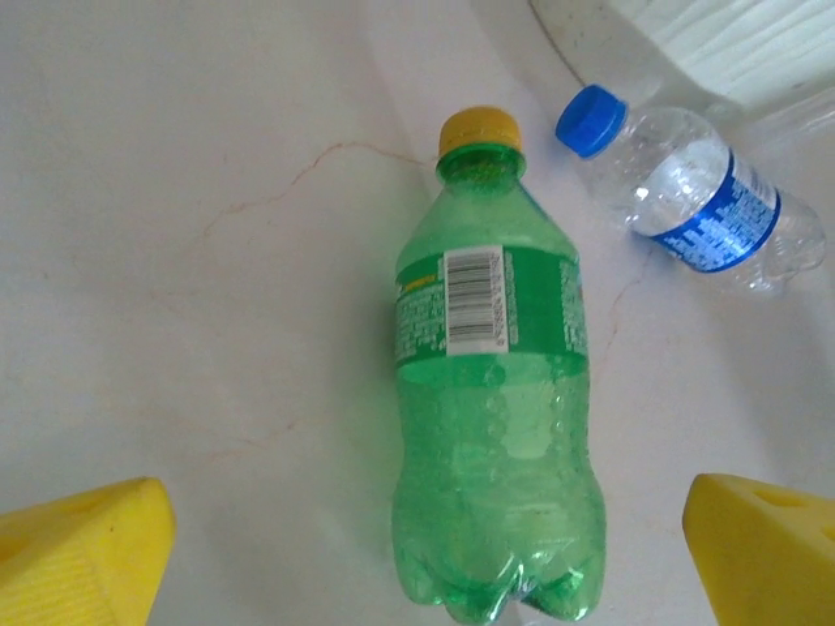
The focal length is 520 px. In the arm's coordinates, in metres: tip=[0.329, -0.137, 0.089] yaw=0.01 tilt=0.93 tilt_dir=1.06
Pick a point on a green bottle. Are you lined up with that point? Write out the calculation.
Green bottle: at (496, 432)
Going straight down, the gripper lands at: (291, 496)
Error right in the picture ≈ 0.033 m
Error up in the picture ≈ 0.016 m
Picture right, in the arm's axes = (cos(yaw), sin(yaw)) = (cos(0.01), sin(0.01)) = (1.000, 0.010)
Picture up, in the arm's axes = (-sin(yaw), cos(yaw)) = (-0.010, 1.000)
Move = error right * picture right + error up * picture up = 0.033 * (1.000, 0.010) + 0.016 * (-0.010, 1.000) = (0.033, 0.016) m
Goal = tip + move = (0.329, -0.137) + (0.033, 0.016) = (0.362, -0.121) m
Length of the move = sqrt(0.033^2 + 0.016^2) = 0.037 m
Lined up (within 0.02 m)? 0.037 >= 0.02, so no
